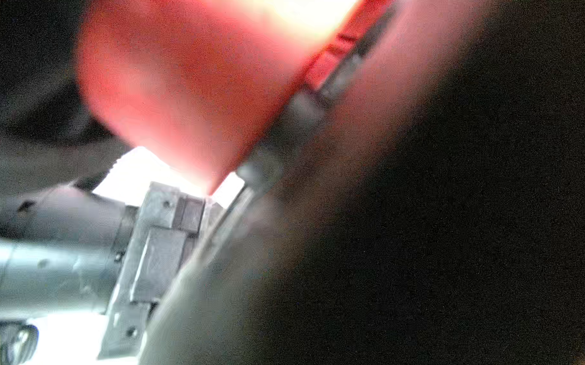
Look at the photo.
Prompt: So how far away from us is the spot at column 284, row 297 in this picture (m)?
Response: 0.048

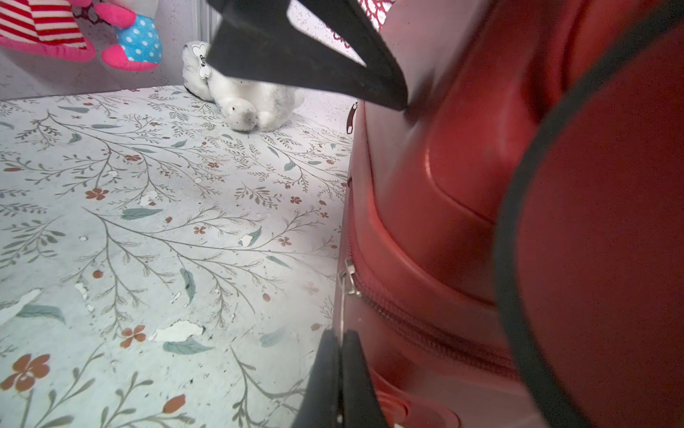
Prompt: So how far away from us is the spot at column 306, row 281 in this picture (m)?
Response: 0.247

